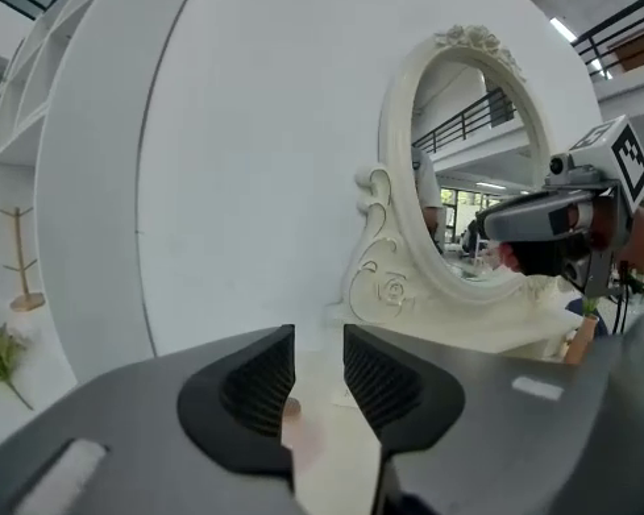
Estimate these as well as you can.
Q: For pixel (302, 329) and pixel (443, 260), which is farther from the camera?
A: Pixel (302, 329).
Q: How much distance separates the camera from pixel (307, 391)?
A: ~0.466 metres.
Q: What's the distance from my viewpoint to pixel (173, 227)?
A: ~0.372 metres.
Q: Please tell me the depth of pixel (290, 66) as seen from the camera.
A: ~0.304 metres.
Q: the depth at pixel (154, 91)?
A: ~0.294 metres.
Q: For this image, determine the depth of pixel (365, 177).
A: ~0.338 metres.
